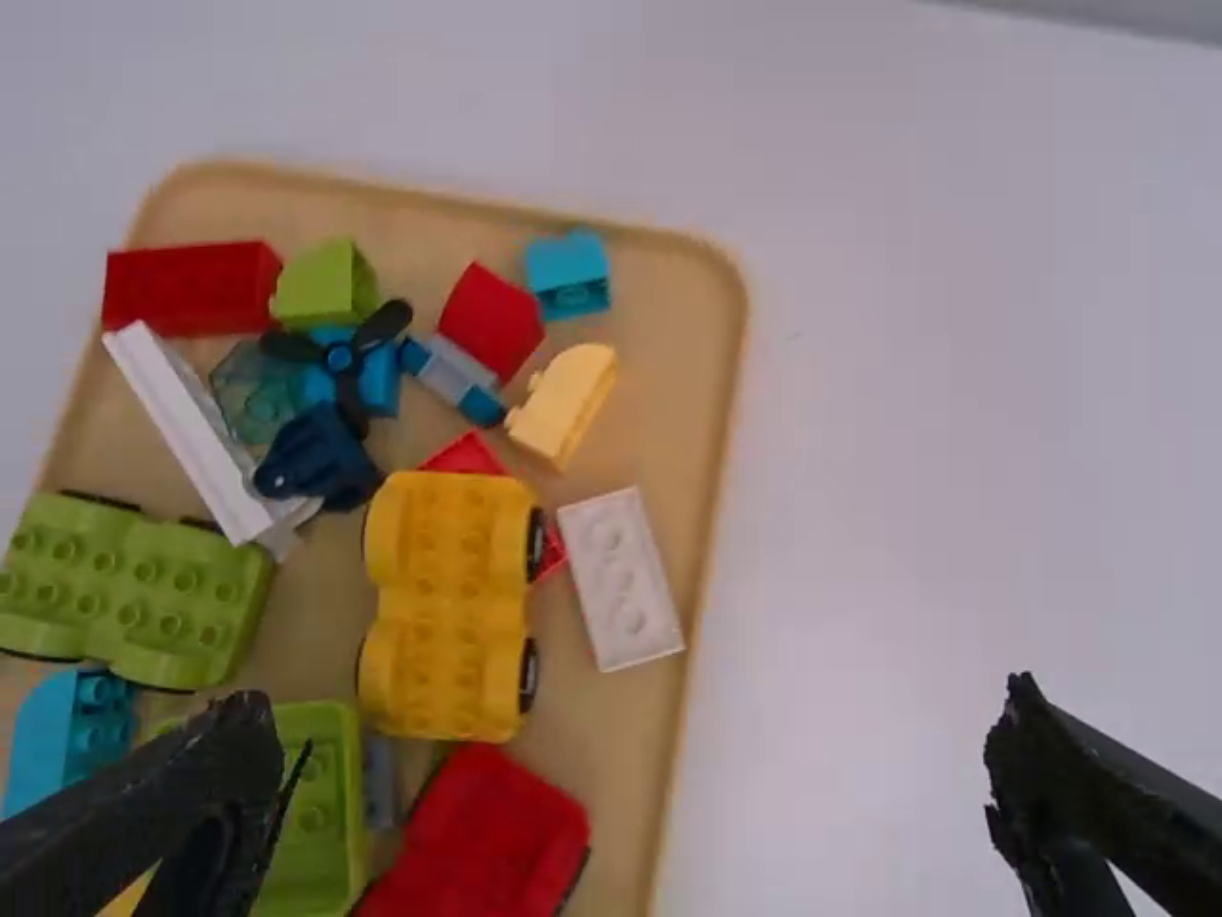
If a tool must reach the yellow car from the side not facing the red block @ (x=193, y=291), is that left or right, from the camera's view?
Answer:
Right.
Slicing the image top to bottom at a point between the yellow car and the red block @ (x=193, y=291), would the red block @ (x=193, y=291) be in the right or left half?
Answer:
Left.
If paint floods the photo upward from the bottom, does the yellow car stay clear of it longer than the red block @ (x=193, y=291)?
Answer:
No.
